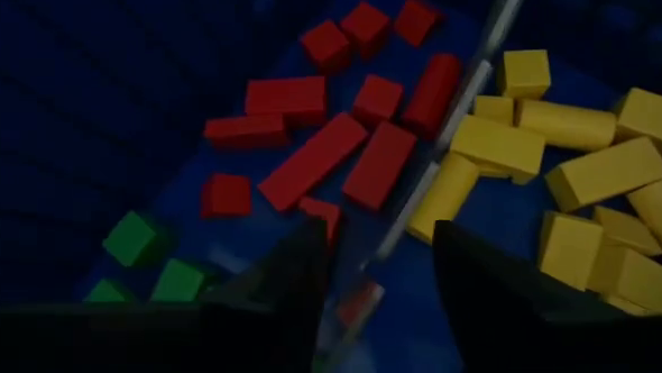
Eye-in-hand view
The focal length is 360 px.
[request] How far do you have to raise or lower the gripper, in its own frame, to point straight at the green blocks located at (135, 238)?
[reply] Down: 82 millimeters.
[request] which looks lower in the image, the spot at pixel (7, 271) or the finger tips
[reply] The spot at pixel (7, 271).
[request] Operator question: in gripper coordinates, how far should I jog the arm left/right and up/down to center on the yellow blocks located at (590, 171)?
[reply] Right: 149 millimeters, down: 26 millimeters.
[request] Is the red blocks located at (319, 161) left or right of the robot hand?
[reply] Left.
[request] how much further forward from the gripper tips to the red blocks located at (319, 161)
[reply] 162 millimeters.
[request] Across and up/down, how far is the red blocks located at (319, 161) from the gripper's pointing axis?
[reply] Left: 30 millimeters, down: 33 millimeters.
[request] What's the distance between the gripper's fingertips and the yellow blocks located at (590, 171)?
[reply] 196 millimeters.
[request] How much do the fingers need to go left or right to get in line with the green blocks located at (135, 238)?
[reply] Left: 163 millimeters.
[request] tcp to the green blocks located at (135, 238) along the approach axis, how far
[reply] 132 millimeters.
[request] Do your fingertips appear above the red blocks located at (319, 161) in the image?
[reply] No.
